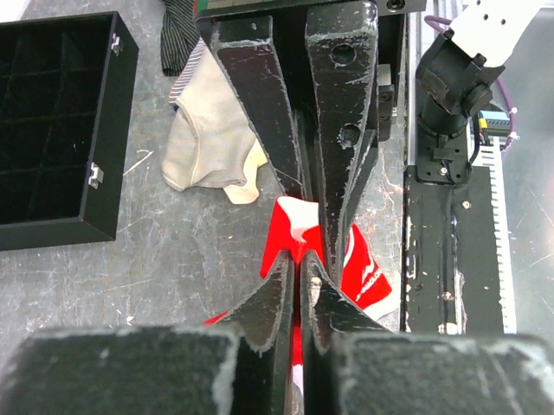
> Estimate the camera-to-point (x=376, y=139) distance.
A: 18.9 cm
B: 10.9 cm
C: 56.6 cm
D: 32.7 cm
A
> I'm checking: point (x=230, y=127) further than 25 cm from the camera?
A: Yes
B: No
A
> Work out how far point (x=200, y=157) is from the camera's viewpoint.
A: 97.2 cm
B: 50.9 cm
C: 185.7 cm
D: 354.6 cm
B
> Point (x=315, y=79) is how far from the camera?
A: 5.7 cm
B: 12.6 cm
B
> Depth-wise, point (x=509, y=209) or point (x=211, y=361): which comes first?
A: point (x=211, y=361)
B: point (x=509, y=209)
A
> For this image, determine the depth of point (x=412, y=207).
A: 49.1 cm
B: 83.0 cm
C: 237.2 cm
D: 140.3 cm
A
